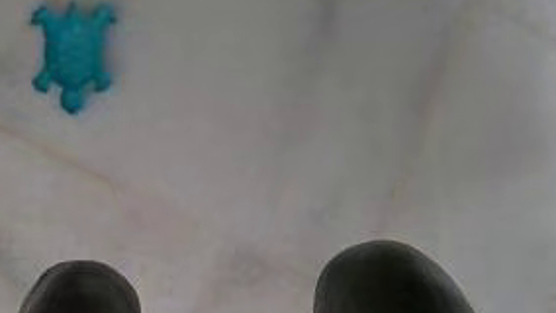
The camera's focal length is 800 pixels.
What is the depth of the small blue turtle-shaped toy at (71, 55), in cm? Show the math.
Real size ≈ 9.3 cm
Edge pixels: (68, 112), (75, 2)
Apparent size = √((75 - 68)² + (112 - 2)²) = 110 px
Depth = focal length · real size / apparent size = 800 · 9.3 / 110 = 67.6 cm
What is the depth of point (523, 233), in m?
0.63
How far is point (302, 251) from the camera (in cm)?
65.5
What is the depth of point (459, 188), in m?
0.64
